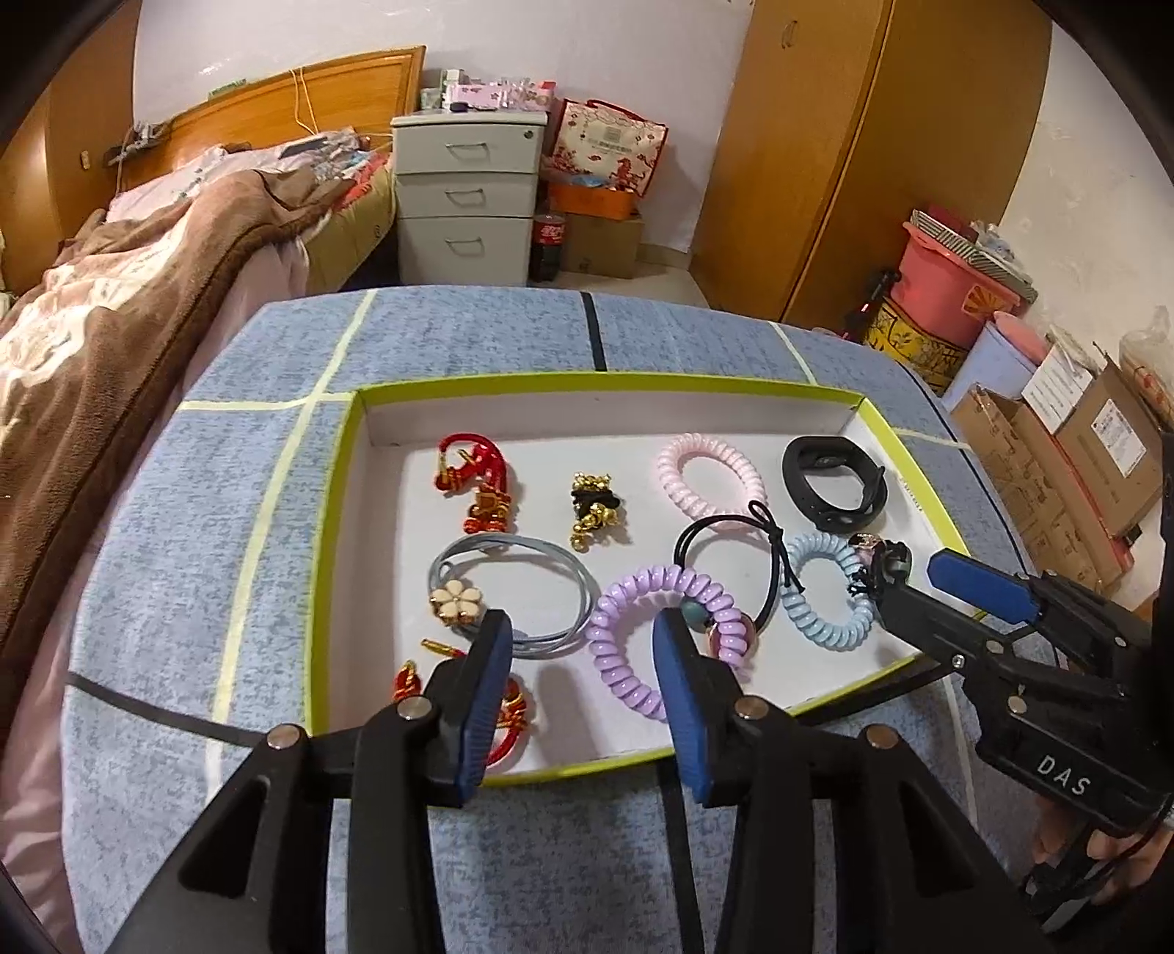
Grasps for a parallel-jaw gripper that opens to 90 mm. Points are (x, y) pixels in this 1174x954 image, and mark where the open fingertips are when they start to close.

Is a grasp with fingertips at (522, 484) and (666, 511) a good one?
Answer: Yes

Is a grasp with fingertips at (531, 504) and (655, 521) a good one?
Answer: Yes

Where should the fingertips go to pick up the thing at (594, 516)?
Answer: [[539, 485], [642, 540]]

